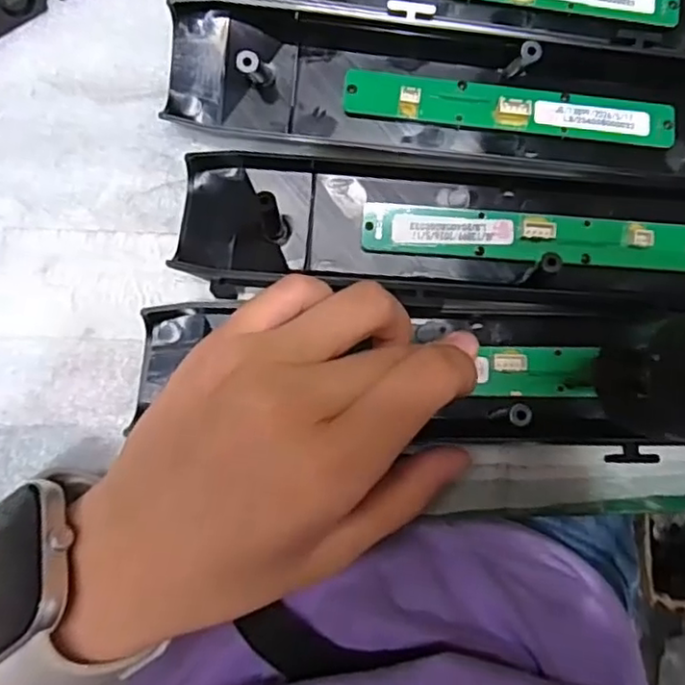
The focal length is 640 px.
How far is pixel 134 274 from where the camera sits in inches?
10.17

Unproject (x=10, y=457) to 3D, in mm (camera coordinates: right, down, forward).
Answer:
(-126, 41, 273)

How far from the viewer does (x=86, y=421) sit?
26.2 cm

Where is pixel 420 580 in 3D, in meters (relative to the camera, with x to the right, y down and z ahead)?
(0.044, 0.125, 0.361)

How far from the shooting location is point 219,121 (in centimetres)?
25.5

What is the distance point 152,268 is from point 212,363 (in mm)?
72

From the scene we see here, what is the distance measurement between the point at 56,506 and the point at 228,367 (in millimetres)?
67

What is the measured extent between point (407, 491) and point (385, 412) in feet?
0.158

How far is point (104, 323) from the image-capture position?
0.860 feet

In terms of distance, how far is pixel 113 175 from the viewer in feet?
0.851

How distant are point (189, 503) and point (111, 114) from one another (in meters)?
0.159

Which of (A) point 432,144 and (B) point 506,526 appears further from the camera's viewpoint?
(B) point 506,526

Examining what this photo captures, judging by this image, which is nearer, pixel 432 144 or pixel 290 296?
pixel 290 296

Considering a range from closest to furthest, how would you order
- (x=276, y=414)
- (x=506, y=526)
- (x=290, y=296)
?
(x=276, y=414), (x=290, y=296), (x=506, y=526)

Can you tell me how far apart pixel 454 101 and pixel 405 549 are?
0.816ft

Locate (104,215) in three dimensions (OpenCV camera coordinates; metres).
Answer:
(-0.092, -0.051, 0.258)

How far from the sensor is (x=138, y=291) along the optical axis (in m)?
0.258

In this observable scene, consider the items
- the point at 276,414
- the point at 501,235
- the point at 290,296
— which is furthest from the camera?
the point at 501,235

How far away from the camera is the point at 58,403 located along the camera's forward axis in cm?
26.2

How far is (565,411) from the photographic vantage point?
23.5 centimetres

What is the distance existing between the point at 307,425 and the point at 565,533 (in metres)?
0.347

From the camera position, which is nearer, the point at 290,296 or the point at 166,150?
the point at 290,296

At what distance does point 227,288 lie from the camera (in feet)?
0.784
